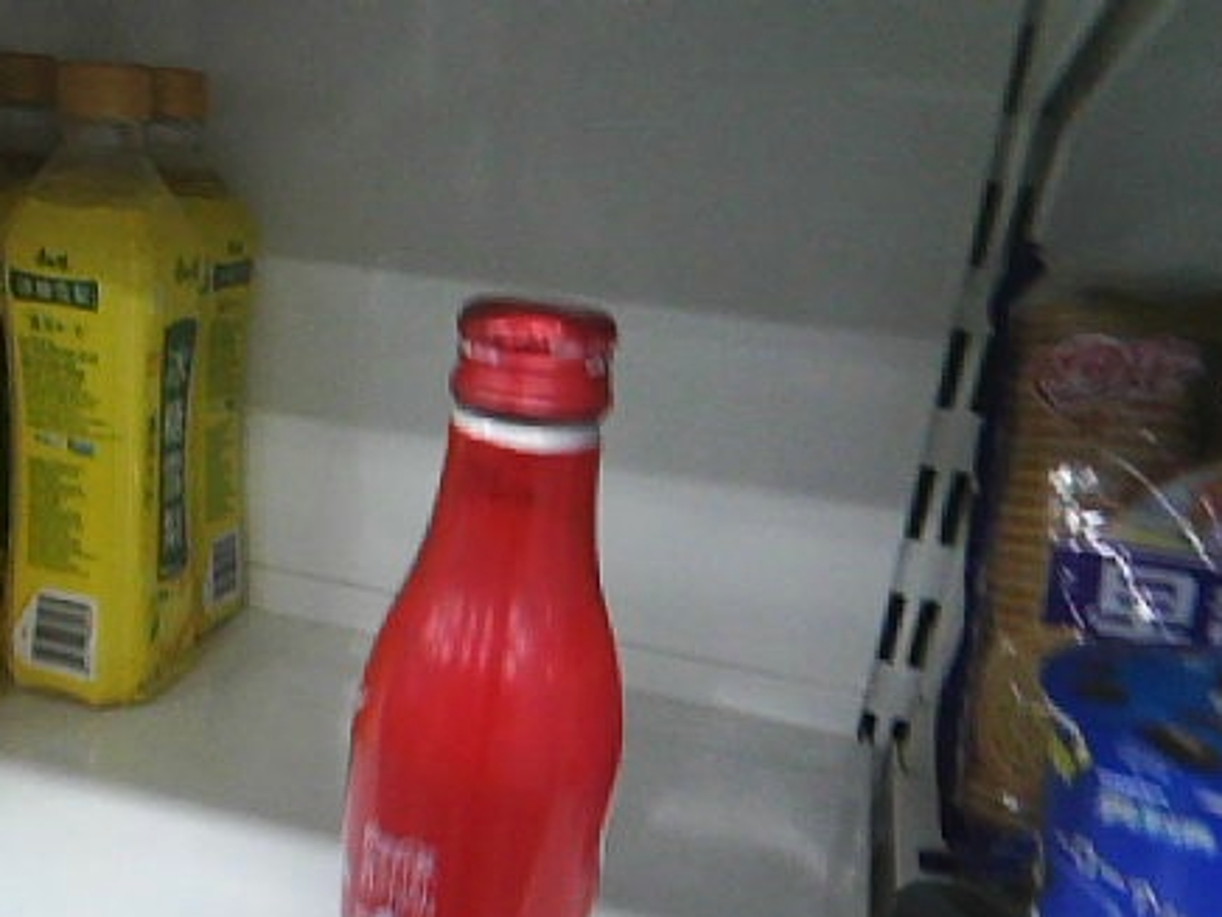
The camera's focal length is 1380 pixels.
Any idea how wide the red cap @ (533,363) is?
around 2.5 cm
Find the distance between the red cap @ (533,363) and the camera.
around 23.2 cm
